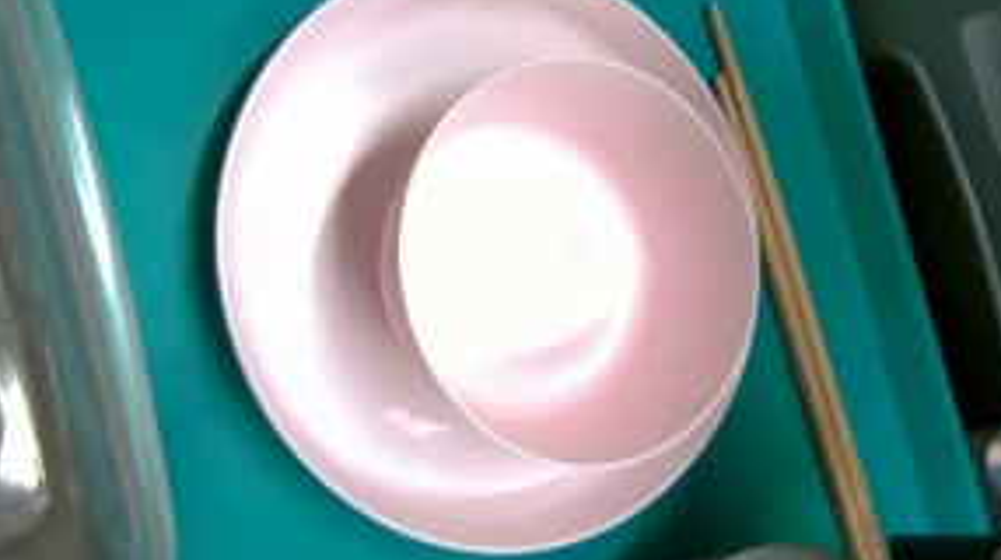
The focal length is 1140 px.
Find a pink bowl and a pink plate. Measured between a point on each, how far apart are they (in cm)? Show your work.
Pink bowl: pixel (579, 243), depth ≈ 37.8 cm
Pink plate: pixel (453, 15), depth ≈ 36.4 cm
Gap across the image ≈ 8.4 cm
Depth gap = 37.8 - 36.4 = 1.4 cm
Straight-line distance = √(gap across the image² + depth gap²) = √(8.4² + 1.4²) = 8.5 cm
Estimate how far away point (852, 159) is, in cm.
43.3
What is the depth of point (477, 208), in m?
0.364
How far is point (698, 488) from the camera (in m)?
0.393
